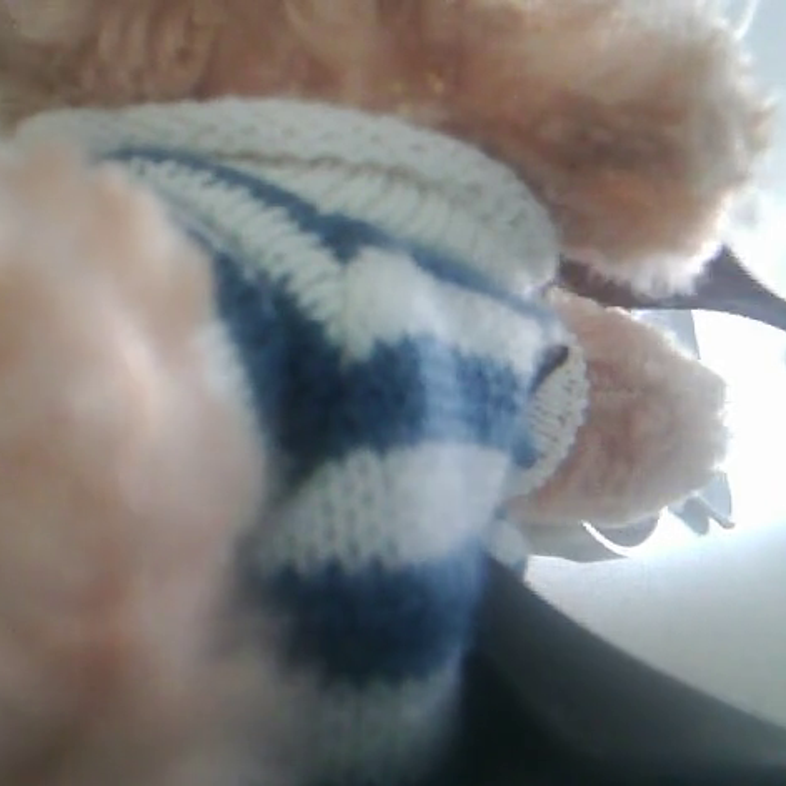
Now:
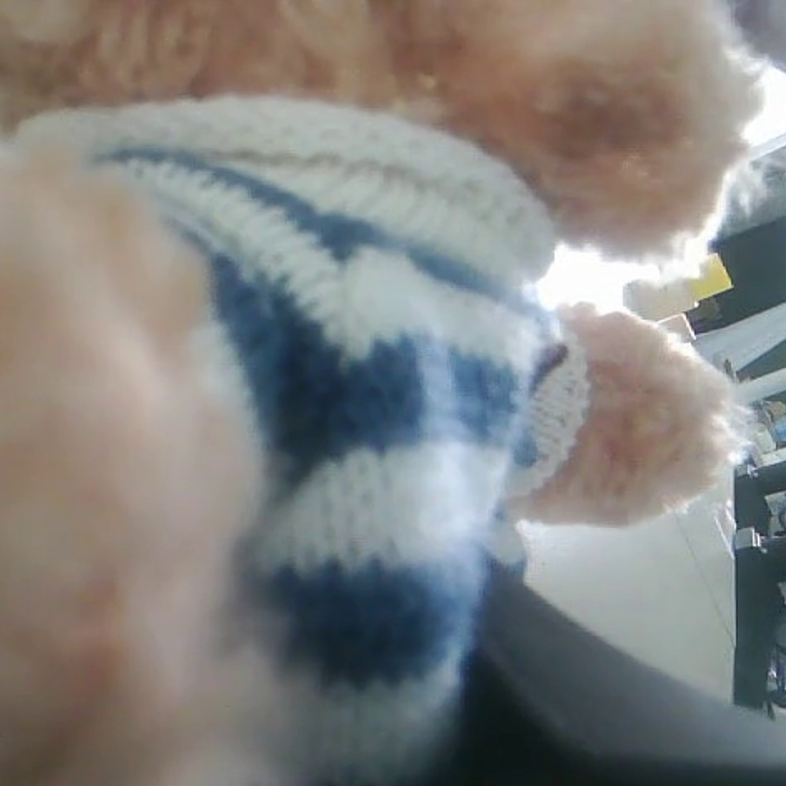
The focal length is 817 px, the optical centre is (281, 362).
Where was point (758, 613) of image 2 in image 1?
out of view
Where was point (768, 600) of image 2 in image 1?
out of view
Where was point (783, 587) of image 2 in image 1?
out of view
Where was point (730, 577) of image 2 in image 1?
out of view
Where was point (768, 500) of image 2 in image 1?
out of view
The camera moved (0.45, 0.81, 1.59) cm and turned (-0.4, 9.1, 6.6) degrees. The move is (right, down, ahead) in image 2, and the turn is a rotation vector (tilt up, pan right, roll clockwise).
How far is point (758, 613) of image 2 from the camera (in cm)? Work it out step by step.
In image 1: out of view, so can't triangulate
Depth by eye ≈ 109.6 cm
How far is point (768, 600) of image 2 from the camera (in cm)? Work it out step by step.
In image 1: out of view, so can't triangulate
Depth by eye ≈ 111.7 cm
